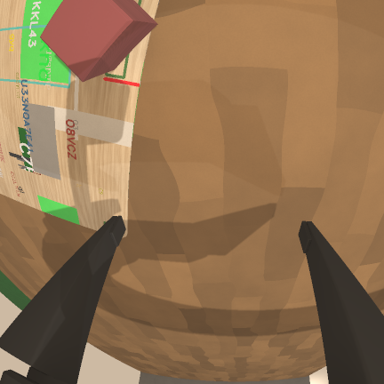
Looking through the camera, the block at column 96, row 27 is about 7.1cm away.
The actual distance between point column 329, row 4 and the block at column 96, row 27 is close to 10.9cm.
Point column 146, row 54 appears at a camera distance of 10.7cm.
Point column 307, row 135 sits 12.0cm from the camera.
